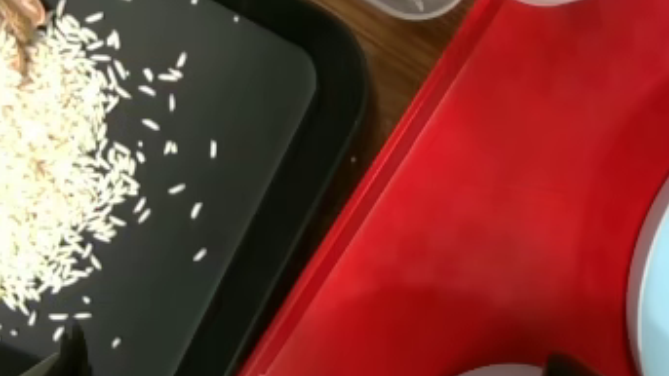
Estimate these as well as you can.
If I'm looking through this camera, how far away is the point at [478, 351]?
A) 12.6 cm
B) 27.0 cm
B) 27.0 cm
So which is further, the point at [313, 30] or the point at [316, 219]?
A) the point at [313, 30]
B) the point at [316, 219]
B) the point at [316, 219]
How much distance separates the camera from the point at [157, 277]?
A) 24.0 cm
B) 50.2 cm
C) 105.1 cm
A) 24.0 cm
